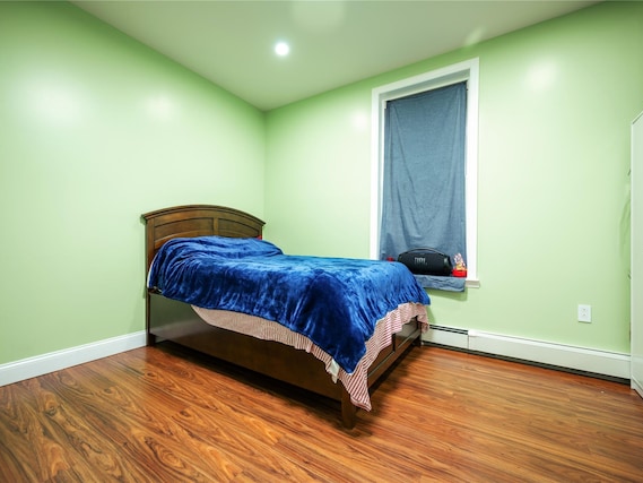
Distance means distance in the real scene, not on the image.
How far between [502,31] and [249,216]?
2954mm

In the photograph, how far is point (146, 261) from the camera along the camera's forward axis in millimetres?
2452

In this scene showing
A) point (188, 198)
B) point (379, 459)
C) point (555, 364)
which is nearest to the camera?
point (379, 459)

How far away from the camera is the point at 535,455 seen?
1279 mm

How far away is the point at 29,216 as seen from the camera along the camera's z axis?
1.81 metres

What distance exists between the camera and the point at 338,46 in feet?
8.26

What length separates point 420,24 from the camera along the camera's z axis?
7.47 feet

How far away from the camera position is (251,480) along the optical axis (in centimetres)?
109

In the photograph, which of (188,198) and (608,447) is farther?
(188,198)

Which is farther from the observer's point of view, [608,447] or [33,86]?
[33,86]

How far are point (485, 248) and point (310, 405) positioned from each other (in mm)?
1888

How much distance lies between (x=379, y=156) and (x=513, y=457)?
249 cm

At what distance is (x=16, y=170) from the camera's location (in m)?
1.75

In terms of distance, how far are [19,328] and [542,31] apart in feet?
14.1

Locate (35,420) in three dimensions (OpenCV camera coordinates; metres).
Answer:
(-1.48, 0.92, 1.39)

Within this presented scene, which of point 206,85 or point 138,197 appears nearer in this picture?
point 138,197

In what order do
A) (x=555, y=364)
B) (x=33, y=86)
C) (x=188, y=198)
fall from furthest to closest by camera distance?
(x=188, y=198) → (x=555, y=364) → (x=33, y=86)

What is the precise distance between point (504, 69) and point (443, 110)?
0.50 metres

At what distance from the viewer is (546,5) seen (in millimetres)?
2123

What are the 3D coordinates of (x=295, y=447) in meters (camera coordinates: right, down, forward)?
(-0.12, 0.93, 1.28)

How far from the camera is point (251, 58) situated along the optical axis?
266 cm

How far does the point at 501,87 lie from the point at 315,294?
234 centimetres

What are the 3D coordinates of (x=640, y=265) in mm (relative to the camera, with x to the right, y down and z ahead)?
(1877, 140, 1787)
